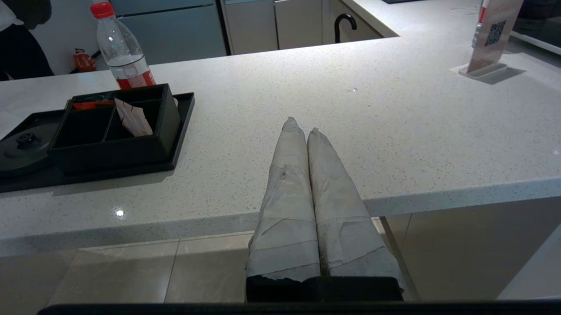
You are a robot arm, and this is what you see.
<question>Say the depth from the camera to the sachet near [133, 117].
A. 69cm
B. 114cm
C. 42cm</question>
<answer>C</answer>
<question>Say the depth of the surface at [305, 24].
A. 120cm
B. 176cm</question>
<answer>B</answer>
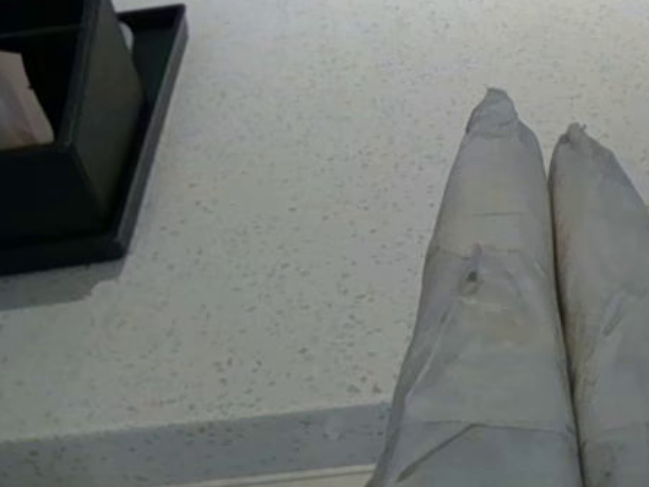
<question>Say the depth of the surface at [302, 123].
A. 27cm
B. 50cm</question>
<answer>B</answer>
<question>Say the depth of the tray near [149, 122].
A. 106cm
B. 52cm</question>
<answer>B</answer>
